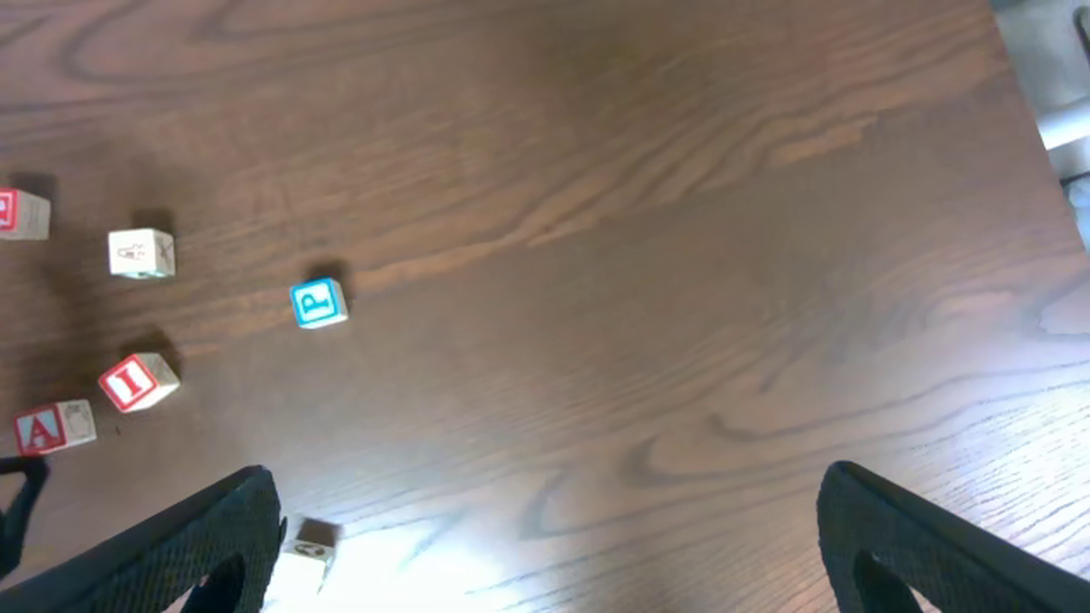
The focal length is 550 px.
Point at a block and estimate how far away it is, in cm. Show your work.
Position in the image: (55, 424)
Edges: (48, 406), (60, 450)
Span in pixels = sqrt((60 - 48)**2 + (450 - 406)**2) = 46 px
True span ~ 3.2 cm
Distance = focal length * true span / span in pixels = 550 * 3.2 / 46 = 38.3 cm
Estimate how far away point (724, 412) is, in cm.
46.1
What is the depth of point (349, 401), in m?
0.428
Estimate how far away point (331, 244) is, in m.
0.436
